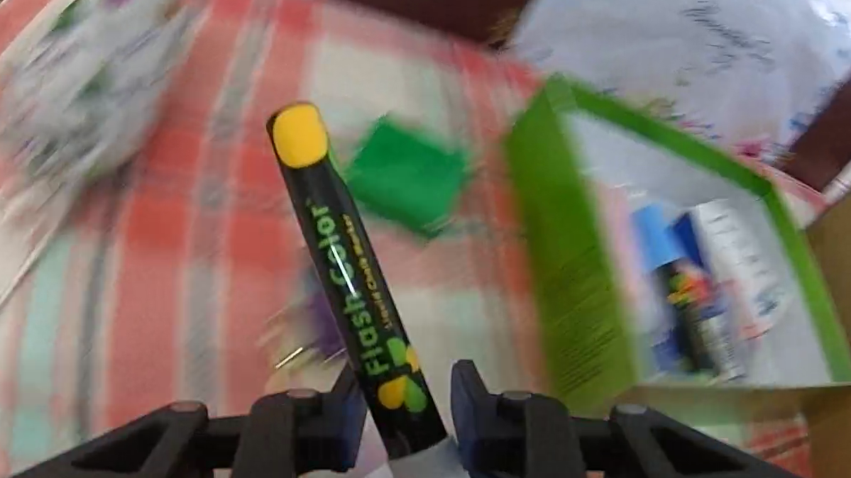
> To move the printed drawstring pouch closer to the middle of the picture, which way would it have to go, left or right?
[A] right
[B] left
A
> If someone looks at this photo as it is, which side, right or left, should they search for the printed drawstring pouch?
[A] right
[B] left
B
